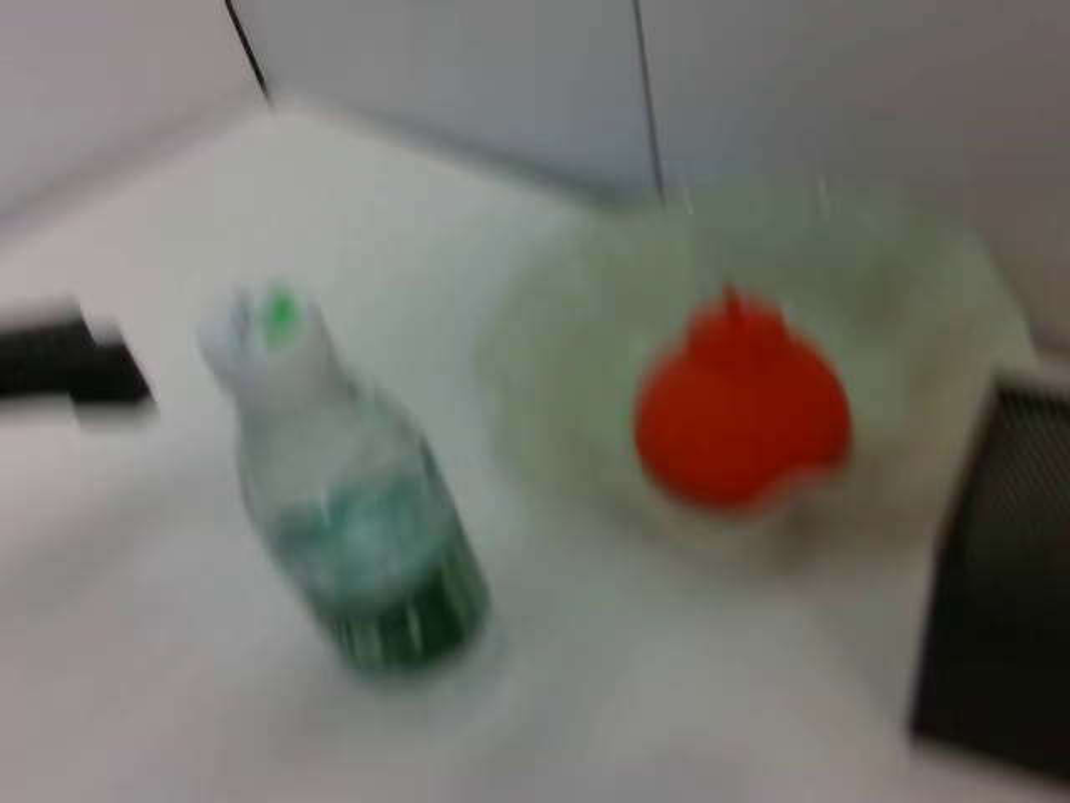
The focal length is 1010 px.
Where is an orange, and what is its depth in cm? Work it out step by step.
Position in the image: (739, 417)
Endpoints: (668, 490), (812, 346)
Apparent size = √((812 - 668)² + (490 - 346)²) = 204 px
Actual size ≈ 8.1 cm
Distance from the camera = focal length · actual size / apparent size = 1010 · 8.1 / 204 = 40.1 cm
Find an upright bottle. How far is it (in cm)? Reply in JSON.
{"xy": [353, 521], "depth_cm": 30.5}
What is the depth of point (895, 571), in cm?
38.7
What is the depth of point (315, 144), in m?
0.78
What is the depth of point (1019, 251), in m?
0.42
